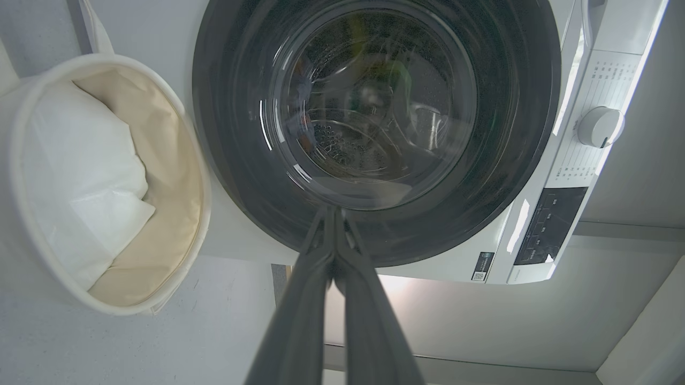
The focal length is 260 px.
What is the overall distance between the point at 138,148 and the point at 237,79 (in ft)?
0.72

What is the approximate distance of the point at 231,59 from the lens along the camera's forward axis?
34.1cm

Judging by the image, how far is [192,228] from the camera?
1.407 feet

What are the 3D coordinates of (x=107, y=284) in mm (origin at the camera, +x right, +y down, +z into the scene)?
(-299, 125, 322)

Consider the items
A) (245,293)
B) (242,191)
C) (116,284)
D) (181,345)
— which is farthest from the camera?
(245,293)

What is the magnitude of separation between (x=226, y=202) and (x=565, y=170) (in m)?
0.56

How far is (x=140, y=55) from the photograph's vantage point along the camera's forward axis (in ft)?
1.26

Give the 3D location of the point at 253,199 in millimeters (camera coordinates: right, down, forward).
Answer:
(-144, 22, 429)

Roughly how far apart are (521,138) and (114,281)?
1.817ft

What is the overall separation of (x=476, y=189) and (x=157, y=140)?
0.50 meters

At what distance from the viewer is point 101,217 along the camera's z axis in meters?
0.38

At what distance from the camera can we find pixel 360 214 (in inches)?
16.90

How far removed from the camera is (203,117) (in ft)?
1.22

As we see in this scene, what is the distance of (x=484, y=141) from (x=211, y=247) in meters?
0.54

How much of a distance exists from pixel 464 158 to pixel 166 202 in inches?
19.35

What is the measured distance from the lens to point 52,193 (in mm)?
307

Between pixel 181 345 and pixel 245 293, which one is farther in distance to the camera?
pixel 245 293

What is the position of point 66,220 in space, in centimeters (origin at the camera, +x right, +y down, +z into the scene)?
(-35.3, 4.4, 32.0)

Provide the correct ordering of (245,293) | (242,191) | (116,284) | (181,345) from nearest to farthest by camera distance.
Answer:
(116,284) < (242,191) < (181,345) < (245,293)

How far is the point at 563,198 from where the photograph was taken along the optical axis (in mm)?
396

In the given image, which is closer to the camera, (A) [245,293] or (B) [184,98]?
(B) [184,98]

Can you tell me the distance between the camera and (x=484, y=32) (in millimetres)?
307

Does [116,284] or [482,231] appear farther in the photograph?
[482,231]
